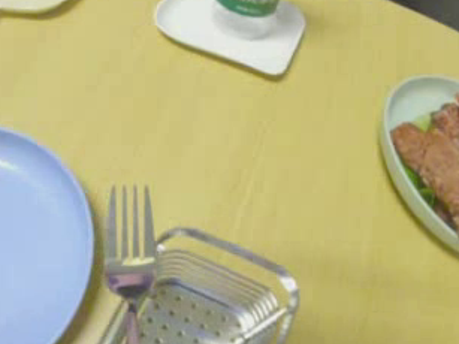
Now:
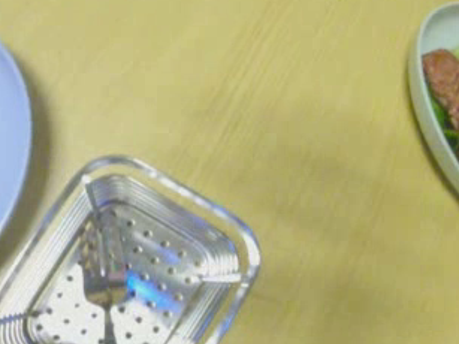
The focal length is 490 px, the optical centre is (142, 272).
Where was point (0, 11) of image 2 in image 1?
[42, 130]
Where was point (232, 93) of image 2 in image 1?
[244, 187]
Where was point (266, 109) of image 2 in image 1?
[273, 197]
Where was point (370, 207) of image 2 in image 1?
[369, 264]
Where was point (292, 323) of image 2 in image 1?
out of view
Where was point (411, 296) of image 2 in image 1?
[419, 332]
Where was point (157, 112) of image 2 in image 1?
[186, 208]
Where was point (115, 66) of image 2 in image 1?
[147, 173]
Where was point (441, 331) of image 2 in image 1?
out of view
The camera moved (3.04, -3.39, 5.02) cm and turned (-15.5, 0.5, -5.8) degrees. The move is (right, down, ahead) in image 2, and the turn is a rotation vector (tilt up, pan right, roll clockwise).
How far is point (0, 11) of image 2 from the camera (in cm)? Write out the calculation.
Match in image 1: (42, 130)
Lens distortion: too large to triangulate
Estimated depth: about 28.0 cm
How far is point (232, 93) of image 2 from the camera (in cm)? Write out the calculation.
Match in image 1: (244, 187)
Lens distortion: too large to triangulate
Estimated depth: about 28.0 cm
